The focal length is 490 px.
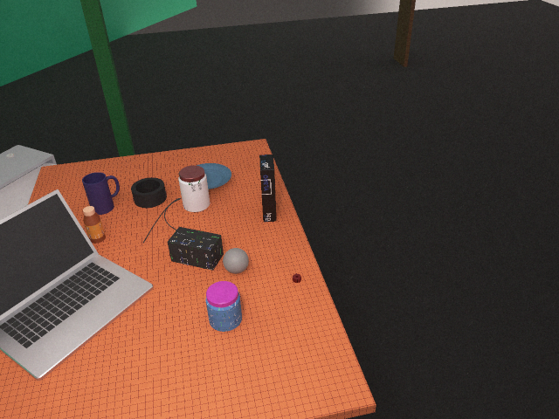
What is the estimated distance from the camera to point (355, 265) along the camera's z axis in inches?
87.70

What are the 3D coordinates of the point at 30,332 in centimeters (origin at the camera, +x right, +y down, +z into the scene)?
(-56.8, 27.9, 110.8)

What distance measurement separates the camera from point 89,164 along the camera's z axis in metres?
1.74

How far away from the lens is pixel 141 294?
1.20m

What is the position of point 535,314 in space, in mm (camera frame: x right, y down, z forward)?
(1035, 425, 1965)

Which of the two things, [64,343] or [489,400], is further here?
[489,400]

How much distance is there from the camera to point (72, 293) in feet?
3.95

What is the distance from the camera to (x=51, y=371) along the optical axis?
1031 millimetres

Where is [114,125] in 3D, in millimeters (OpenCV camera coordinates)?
(-854, -437, 2526)

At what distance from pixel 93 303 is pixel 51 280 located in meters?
0.15

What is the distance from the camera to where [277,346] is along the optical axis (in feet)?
3.52

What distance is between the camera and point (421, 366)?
178.3cm

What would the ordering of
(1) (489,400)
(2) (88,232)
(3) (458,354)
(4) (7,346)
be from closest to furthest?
(4) (7,346)
(2) (88,232)
(1) (489,400)
(3) (458,354)

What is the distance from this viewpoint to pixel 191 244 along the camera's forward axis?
1.25 metres

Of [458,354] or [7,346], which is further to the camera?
[458,354]

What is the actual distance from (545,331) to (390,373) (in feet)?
2.16

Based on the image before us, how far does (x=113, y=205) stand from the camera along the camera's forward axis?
4.969ft

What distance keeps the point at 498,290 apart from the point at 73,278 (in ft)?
5.55

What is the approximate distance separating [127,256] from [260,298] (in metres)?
0.41

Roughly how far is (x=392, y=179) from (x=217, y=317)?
194.8 cm

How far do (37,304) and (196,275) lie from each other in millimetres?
384

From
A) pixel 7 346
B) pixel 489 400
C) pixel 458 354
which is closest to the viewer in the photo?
pixel 7 346
